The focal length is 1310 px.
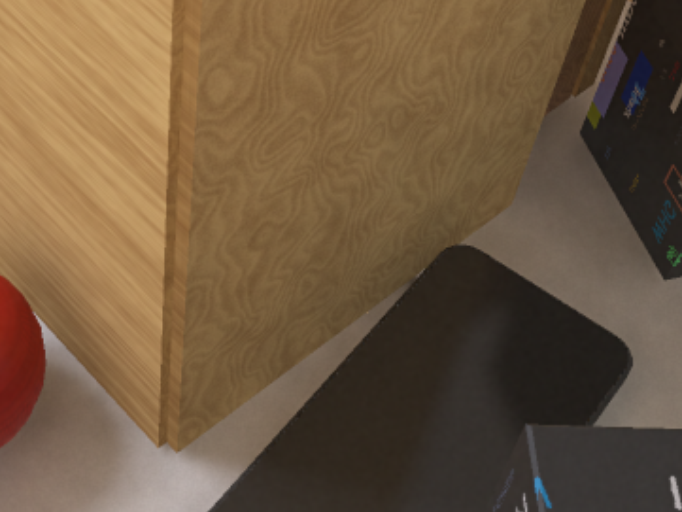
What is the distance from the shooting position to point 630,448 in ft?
0.767

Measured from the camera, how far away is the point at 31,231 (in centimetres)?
40.7

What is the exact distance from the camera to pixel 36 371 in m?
0.392

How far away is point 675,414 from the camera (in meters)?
0.457

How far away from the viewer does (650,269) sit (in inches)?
19.44
